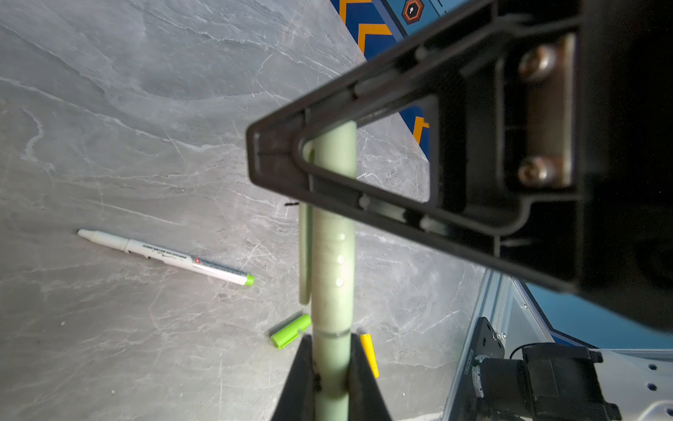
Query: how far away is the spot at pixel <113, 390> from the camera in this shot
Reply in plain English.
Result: Along the camera's viewing axis, the spot at pixel <113, 390> is 6.4 inches out.
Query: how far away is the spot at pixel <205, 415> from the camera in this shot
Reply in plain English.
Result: Along the camera's viewing axis, the spot at pixel <205, 415> is 7.4 inches out.
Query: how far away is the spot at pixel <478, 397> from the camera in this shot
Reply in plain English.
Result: Along the camera's viewing axis, the spot at pixel <478, 397> is 14.5 inches out.
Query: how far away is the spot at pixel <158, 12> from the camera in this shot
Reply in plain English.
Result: Along the camera's viewing axis, the spot at pixel <158, 12> is 10.8 inches out.
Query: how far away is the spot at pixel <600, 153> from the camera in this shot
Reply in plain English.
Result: Along the camera's viewing axis, the spot at pixel <600, 153> is 2.0 inches out.
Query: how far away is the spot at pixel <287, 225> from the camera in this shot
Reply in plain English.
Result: Along the camera's viewing axis, the spot at pixel <287, 225> is 11.2 inches out.
